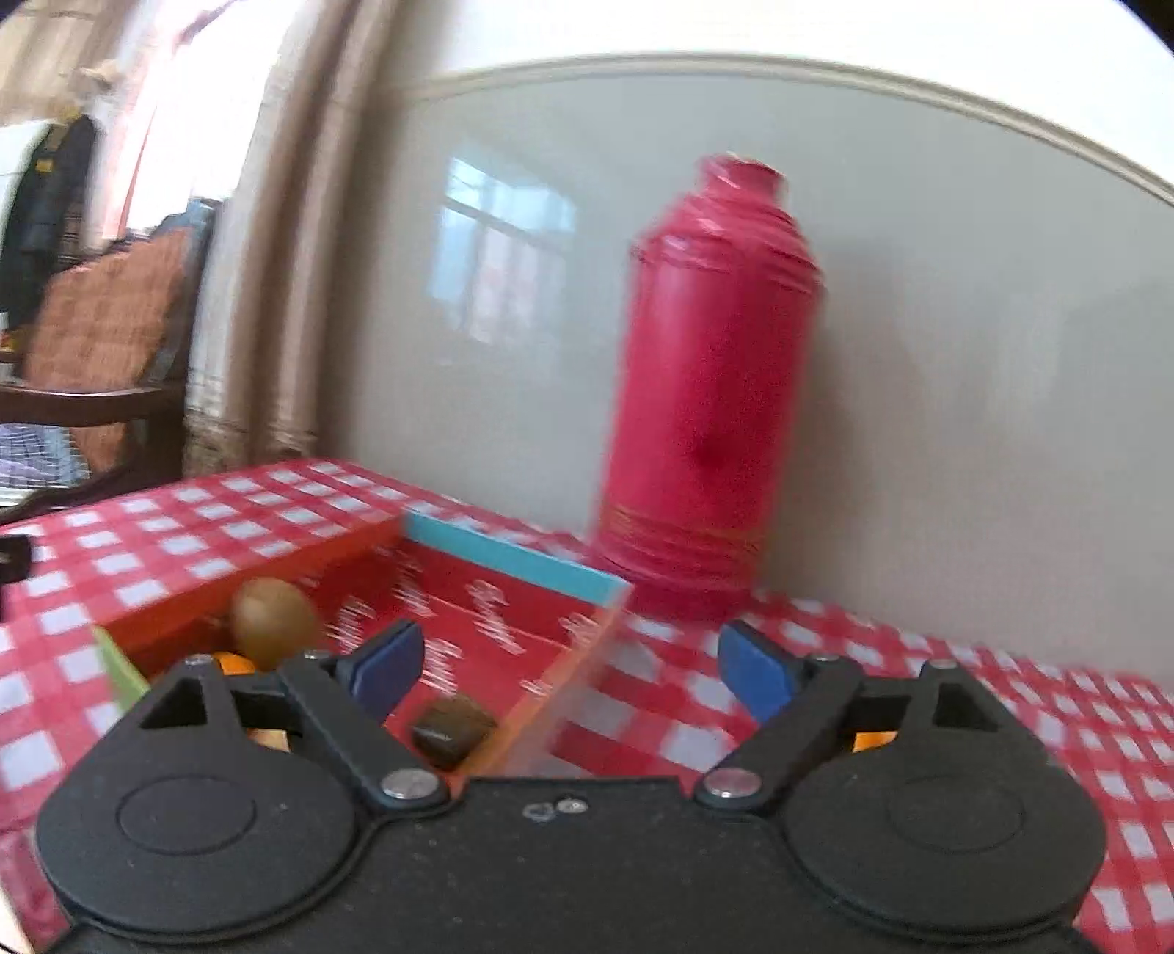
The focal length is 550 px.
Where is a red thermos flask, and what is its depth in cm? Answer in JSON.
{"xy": [727, 276], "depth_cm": 33.1}
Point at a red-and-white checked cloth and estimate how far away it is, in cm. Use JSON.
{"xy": [658, 713], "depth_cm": 29.3}
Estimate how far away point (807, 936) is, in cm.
3.3
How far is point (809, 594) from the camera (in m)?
0.499
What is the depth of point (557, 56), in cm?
51.8
